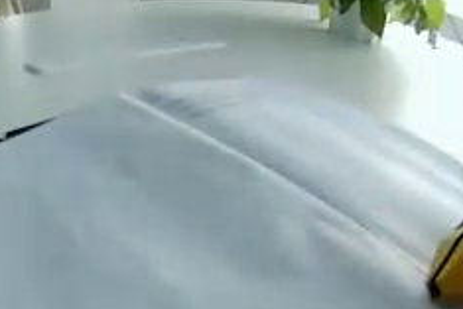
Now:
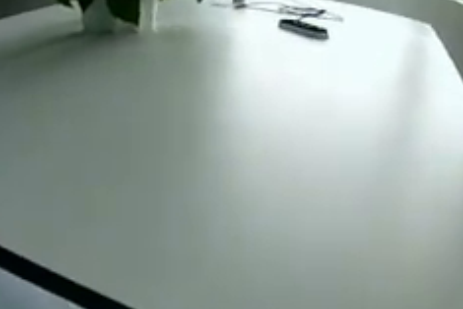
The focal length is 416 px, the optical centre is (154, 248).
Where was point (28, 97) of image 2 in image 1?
[327, 60]
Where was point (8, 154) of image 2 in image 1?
[343, 84]
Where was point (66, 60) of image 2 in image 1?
[333, 46]
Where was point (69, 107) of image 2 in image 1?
[362, 74]
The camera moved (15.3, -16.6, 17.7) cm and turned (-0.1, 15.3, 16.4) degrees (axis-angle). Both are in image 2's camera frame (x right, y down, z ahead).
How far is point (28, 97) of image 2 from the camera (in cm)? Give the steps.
Same point in image 1: (327, 60)
Lens distortion: too large to triangulate
Estimated depth: about 40.0 cm
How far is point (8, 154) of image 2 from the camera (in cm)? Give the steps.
Same point in image 1: (343, 84)
Lens distortion: too large to triangulate
Estimated depth: about 29.7 cm
